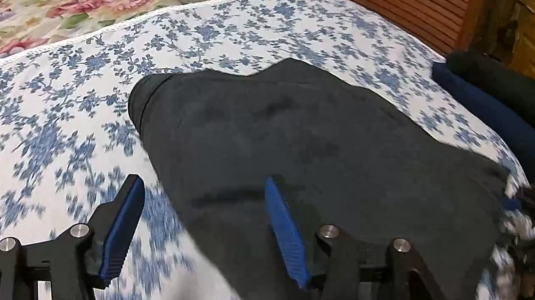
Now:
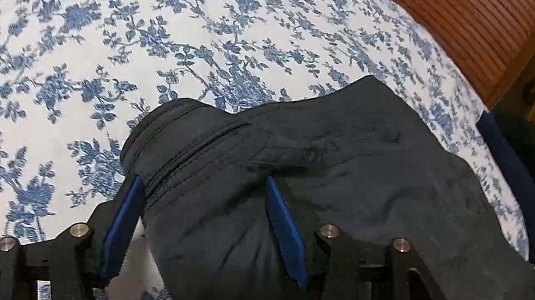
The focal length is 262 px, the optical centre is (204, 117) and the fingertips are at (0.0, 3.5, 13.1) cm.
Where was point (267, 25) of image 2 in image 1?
[223, 45]
